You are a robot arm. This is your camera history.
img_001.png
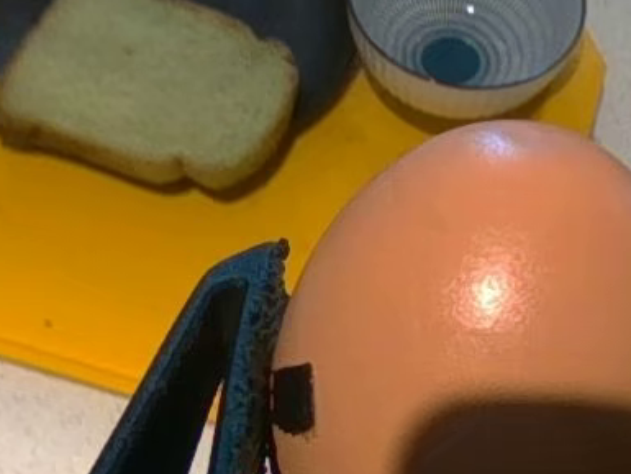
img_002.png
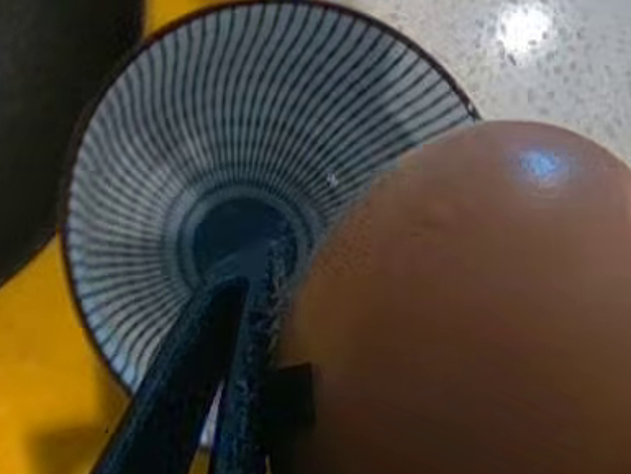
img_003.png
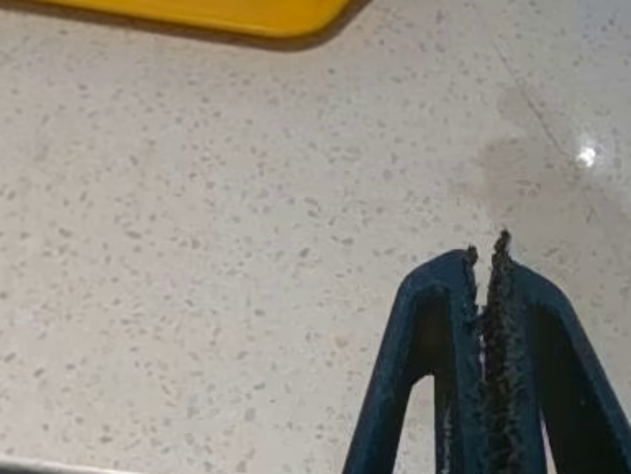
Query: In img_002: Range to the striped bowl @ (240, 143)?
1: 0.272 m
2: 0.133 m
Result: 1
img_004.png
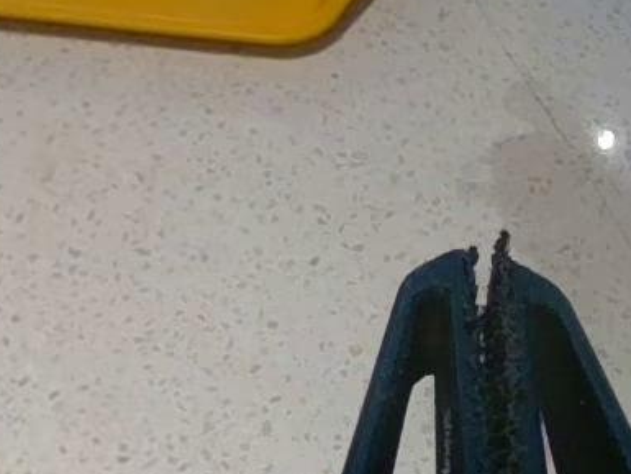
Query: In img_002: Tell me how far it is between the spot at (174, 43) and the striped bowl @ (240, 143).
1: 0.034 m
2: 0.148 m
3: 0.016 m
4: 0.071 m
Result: 1
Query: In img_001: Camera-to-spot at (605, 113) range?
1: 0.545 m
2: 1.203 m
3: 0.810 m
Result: 1
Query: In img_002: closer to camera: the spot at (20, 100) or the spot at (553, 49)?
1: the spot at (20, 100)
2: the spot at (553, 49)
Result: 1
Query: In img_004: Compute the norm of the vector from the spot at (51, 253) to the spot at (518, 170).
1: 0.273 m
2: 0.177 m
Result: 2
